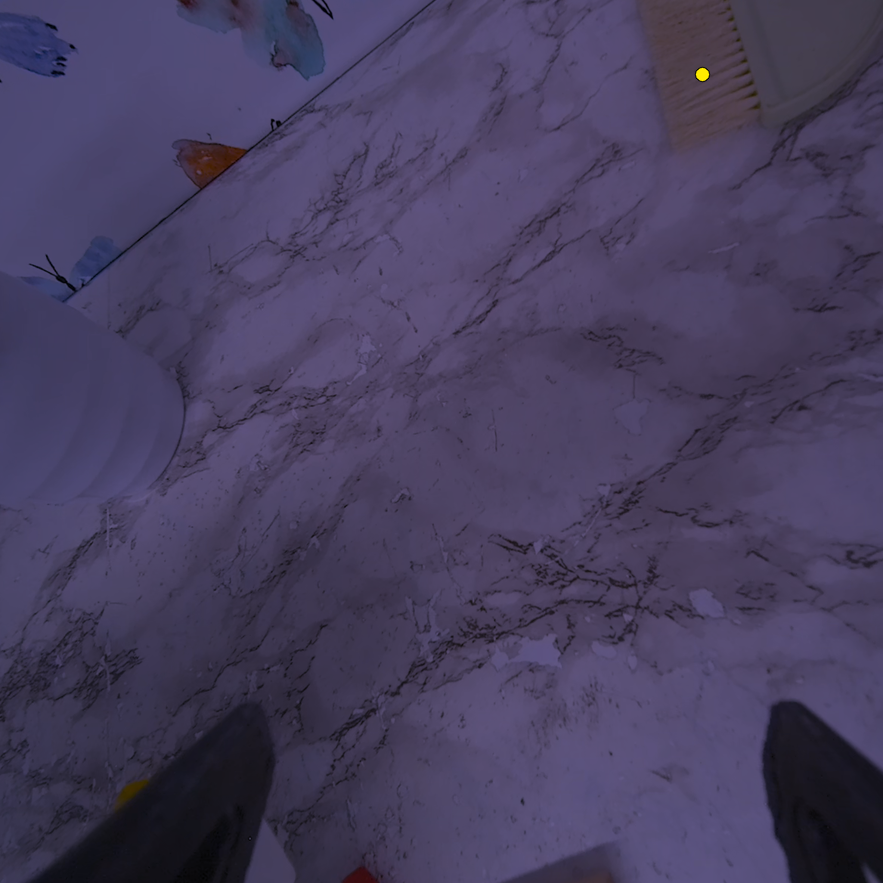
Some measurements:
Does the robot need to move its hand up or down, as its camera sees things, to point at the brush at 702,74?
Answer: up
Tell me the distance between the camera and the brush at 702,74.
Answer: about 0.244 metres
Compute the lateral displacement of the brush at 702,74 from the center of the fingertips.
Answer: right: 0.093 metres
